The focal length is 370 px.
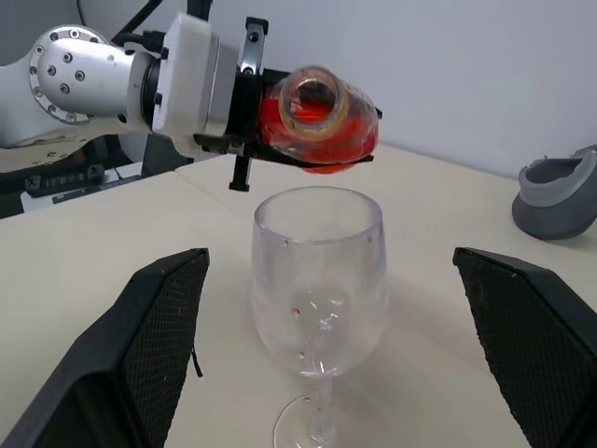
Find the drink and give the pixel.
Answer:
[281, 122]

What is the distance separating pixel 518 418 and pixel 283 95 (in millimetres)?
151

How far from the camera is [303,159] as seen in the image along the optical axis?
19.5 cm

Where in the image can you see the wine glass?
(319, 271)

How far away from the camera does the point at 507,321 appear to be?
7.8 centimetres

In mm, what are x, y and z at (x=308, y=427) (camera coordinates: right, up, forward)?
(10, -147, 266)

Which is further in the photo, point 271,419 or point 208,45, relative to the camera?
point 271,419

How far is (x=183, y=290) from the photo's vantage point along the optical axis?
83 millimetres

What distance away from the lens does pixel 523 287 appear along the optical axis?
72mm

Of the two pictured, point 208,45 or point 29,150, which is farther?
point 29,150

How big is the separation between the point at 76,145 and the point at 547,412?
289 millimetres

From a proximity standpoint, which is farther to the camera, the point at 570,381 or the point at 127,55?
the point at 127,55

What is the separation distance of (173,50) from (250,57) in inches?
1.66

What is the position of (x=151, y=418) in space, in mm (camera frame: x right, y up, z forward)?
(-26, -35, 66)

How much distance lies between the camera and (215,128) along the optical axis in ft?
0.646

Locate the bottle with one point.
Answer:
(317, 116)

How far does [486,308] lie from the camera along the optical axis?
0.087 m

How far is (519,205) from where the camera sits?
0.480 metres

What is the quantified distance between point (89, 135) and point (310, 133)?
163mm

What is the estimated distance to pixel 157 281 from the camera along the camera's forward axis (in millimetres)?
73
